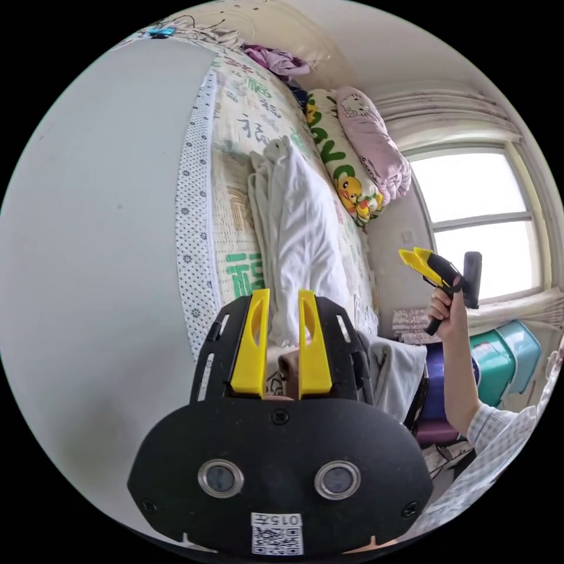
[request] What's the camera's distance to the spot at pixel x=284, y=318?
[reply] 22.4 cm.
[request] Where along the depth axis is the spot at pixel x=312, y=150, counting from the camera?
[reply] 53.6 cm.
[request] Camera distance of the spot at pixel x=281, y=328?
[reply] 22.1 cm.
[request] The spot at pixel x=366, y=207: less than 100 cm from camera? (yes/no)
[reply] Yes.
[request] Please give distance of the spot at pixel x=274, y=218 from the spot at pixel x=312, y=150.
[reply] 57.0 cm.
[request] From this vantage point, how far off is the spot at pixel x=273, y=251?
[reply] 23.4 cm.
